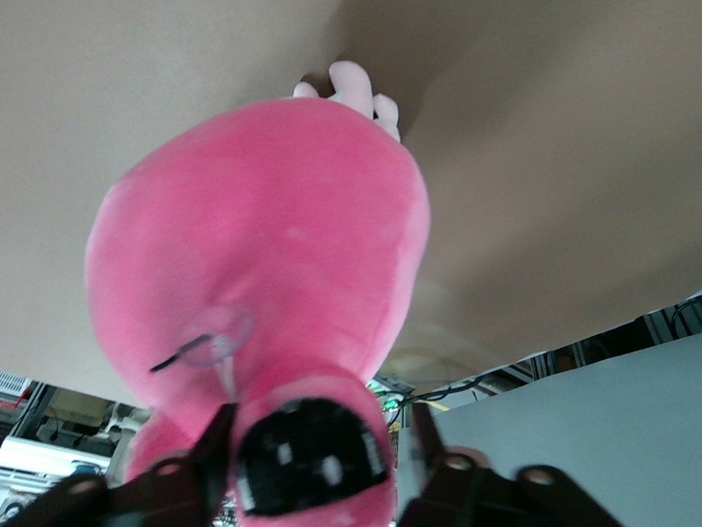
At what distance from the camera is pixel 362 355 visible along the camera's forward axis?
0.166m

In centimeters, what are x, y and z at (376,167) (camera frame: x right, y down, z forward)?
(1.0, -4.2, 18.4)

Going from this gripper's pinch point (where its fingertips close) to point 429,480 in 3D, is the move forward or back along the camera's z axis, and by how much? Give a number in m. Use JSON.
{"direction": "back", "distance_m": 0.056}

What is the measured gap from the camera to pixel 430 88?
44.7cm

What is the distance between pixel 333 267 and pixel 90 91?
1.552 ft

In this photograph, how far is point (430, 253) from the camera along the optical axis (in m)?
0.652

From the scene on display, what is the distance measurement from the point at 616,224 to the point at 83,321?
40.35 inches

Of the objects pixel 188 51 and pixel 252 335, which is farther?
pixel 188 51

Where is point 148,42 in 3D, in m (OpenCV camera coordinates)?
(-0.210, -0.228, 0.430)

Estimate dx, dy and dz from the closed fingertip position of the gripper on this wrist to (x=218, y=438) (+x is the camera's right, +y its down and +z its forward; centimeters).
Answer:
(-3.1, -0.6, -3.3)

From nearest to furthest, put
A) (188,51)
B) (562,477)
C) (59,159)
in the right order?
(562,477)
(188,51)
(59,159)

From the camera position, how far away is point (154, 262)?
6.33 inches

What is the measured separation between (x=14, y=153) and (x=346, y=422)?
0.655 m

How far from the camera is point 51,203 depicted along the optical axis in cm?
63.2

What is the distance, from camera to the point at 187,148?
0.577 feet

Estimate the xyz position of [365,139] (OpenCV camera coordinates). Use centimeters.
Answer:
(0.5, -5.6, 18.9)

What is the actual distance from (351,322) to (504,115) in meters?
0.391

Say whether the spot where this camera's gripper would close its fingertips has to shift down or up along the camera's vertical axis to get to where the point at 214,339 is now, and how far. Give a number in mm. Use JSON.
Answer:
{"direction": "up", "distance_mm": 32}

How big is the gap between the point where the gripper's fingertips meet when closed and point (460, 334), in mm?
712

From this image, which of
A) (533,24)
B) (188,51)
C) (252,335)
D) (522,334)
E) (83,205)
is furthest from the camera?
(522,334)

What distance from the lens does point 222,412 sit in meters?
0.146

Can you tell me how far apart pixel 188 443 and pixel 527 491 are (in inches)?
4.71

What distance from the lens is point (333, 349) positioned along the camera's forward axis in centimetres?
15.6

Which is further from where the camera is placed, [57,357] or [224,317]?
[57,357]

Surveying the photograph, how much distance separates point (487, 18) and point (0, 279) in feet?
3.102

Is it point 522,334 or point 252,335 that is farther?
point 522,334

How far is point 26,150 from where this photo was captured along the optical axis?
555 millimetres
